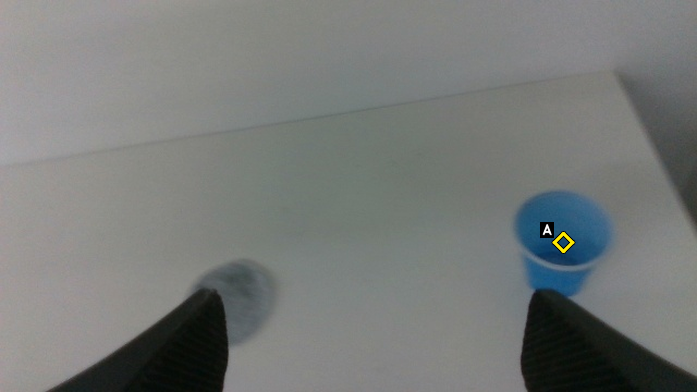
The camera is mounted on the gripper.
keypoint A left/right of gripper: right
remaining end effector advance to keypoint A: 28.2 cm
